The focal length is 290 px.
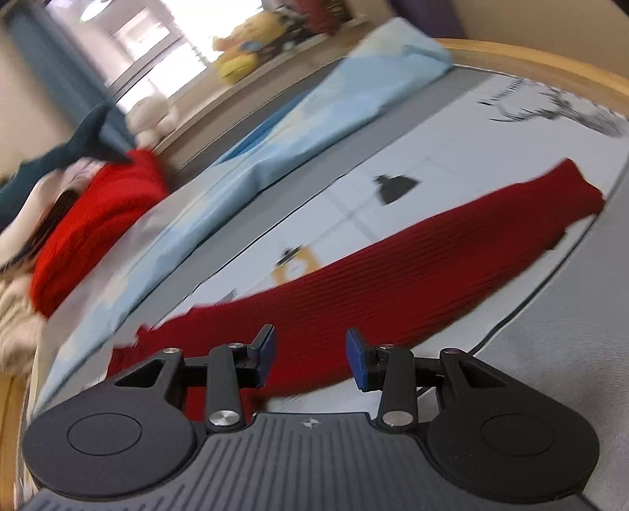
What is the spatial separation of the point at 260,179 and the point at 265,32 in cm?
86.2

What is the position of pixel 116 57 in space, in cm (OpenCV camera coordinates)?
(-131.6, -139.6, 127.5)

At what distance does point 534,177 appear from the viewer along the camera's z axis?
25.4 centimetres

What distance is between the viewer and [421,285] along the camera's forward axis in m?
0.25

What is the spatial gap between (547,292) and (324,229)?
10.94 inches

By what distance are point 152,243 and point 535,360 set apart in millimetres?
748

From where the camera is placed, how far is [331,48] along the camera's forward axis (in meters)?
0.95

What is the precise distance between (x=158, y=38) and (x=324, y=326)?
6.955ft

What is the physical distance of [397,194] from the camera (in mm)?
356

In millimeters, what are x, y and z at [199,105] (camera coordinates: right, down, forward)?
(-504, -713, 1114)

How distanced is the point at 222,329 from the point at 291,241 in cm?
15.3

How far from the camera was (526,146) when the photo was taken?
0.930 ft

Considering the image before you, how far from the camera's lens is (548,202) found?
0.718 feet

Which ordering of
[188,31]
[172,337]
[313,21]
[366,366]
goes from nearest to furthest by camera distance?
1. [366,366]
2. [172,337]
3. [313,21]
4. [188,31]

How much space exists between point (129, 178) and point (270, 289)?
0.65 m

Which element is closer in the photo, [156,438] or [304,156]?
[156,438]

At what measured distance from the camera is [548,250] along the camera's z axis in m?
0.21

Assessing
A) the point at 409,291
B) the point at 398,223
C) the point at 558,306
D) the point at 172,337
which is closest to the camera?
the point at 558,306

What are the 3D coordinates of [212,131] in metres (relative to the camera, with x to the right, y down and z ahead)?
(-0.390, -0.520, 1.025)

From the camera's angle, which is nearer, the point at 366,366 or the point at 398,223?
the point at 366,366

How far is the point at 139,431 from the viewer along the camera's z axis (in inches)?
1.86

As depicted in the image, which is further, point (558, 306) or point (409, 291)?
point (409, 291)

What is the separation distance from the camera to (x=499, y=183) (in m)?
0.28
